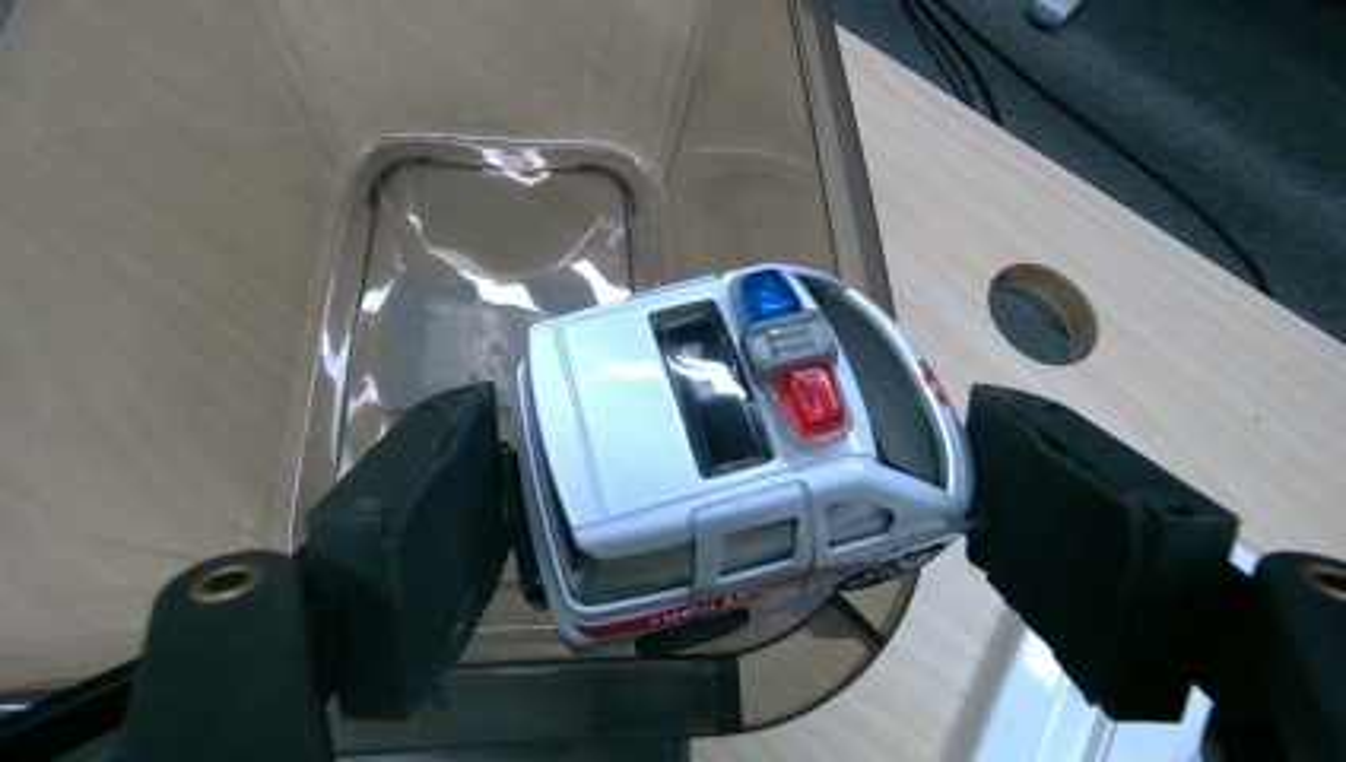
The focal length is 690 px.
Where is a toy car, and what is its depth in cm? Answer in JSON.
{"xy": [744, 461], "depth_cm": 7.4}
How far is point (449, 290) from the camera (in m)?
0.256
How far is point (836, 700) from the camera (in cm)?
21.9
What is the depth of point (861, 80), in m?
0.334
